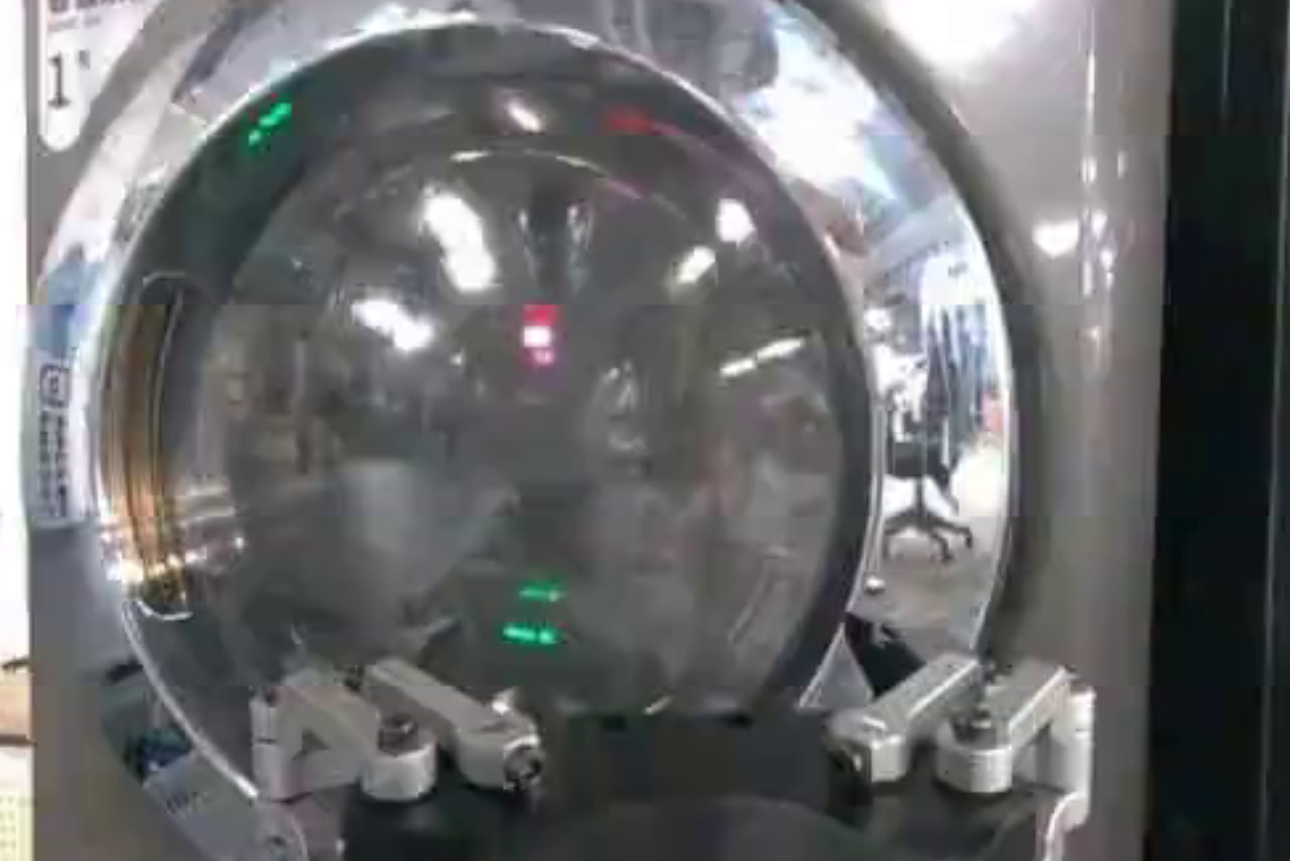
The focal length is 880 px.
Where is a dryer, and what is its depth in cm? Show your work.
Location: (599, 250)
Edge pixels: (30, 409), (1153, 409)
Apparent size = 1153 - 30 = 1123 px
True size ≈ 62.9 cm
Depth = focal length * true size / apparent size = 880 * 62.9 / 1123 = 49.3 cm
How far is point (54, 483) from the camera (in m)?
0.51
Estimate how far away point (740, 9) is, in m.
0.45
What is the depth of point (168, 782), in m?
0.51
